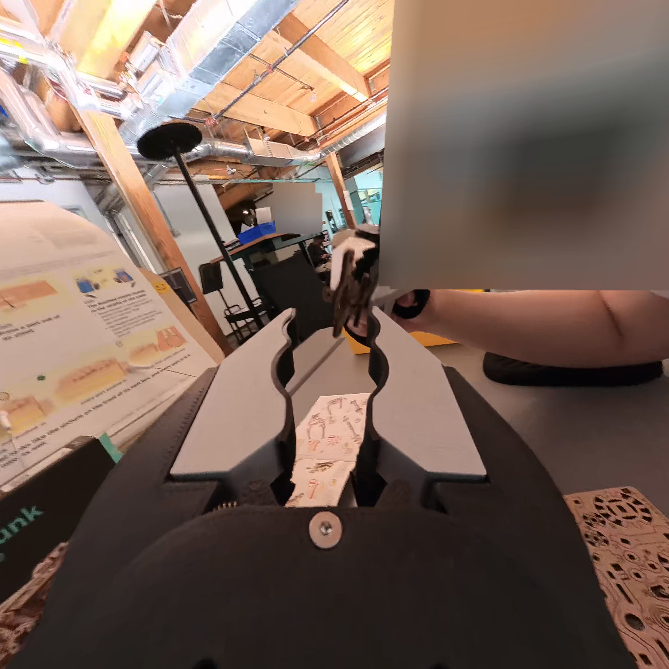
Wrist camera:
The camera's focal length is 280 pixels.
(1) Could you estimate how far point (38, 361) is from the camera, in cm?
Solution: 33 centimetres.
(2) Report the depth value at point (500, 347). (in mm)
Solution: 331 millimetres.
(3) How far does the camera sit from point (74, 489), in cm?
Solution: 25 centimetres.
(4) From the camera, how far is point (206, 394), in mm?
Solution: 83 millimetres.
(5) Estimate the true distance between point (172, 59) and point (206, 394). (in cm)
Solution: 341 centimetres.
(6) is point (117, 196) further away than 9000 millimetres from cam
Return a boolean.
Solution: False
